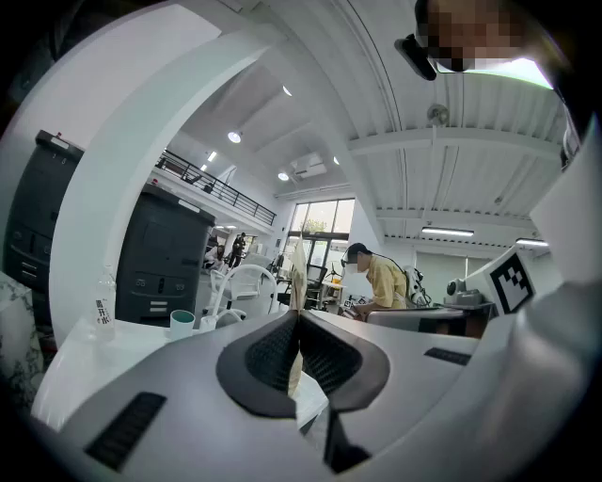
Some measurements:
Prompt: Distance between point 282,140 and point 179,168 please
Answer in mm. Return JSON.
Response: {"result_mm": 4058}

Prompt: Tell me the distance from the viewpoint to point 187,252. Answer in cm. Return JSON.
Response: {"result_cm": 69.1}

